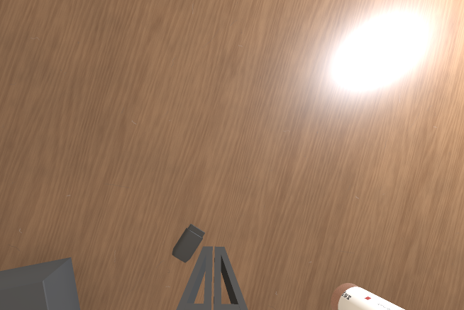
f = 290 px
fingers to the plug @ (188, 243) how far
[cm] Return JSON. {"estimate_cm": 20.6}
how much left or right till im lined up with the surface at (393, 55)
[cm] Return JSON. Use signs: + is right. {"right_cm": 23.5}
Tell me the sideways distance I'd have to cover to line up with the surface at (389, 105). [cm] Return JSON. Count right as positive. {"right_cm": 22.8}
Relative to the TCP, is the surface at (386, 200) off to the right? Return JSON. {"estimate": true}
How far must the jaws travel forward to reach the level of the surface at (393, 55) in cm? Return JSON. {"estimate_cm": 33.4}
